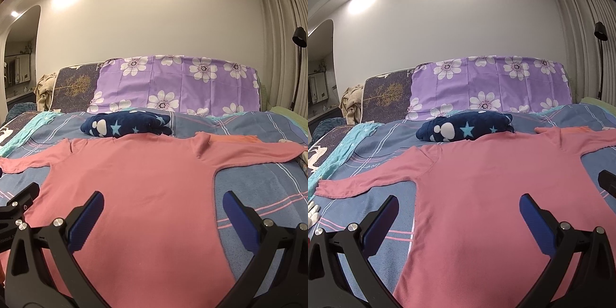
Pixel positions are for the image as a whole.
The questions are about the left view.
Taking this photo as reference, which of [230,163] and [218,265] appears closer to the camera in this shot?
[218,265]

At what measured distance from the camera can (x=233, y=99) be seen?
3.307 feet

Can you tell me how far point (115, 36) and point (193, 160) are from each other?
1.410 metres

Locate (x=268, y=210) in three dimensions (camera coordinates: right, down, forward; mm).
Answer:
(217, 111, 199)

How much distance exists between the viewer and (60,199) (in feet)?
0.796

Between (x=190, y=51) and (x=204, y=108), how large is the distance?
1.954 feet

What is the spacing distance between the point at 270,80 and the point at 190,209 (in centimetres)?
164.2

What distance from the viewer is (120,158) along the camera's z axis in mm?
375

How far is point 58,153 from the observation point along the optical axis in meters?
0.395

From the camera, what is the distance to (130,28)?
0.987 m

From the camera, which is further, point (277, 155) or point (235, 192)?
point (277, 155)

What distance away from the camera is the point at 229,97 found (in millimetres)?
1010

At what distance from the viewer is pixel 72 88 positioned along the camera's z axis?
43.52 inches

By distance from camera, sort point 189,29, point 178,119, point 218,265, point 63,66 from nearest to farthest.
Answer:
point 218,265 < point 178,119 < point 189,29 < point 63,66

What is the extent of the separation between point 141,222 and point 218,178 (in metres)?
0.189

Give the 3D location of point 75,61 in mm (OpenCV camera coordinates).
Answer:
(-835, -956, 1131)

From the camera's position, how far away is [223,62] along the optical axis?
993 mm
